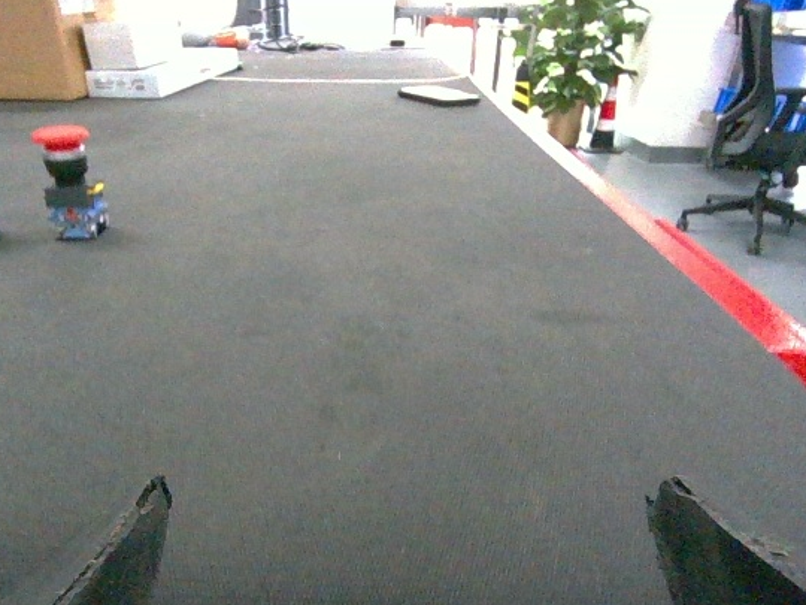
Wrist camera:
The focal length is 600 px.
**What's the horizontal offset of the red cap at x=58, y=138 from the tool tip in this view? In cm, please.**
Left 22.4 cm.

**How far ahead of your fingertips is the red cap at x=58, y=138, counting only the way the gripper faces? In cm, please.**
37.0 cm.

